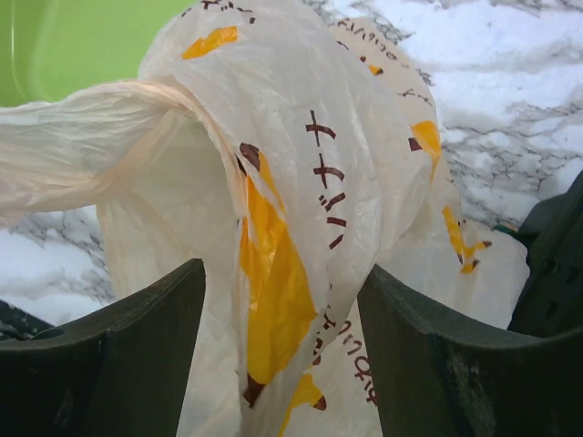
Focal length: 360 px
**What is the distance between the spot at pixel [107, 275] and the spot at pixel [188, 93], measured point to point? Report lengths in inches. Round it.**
approx 13 inches

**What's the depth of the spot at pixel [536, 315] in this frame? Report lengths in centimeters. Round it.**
21 centimeters.

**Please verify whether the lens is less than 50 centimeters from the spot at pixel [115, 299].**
Yep.

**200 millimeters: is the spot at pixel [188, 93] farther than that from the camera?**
Nope.

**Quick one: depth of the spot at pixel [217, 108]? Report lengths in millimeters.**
116 millimeters, roughly.

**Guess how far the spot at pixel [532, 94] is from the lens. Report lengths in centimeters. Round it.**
Looks like 34 centimeters.

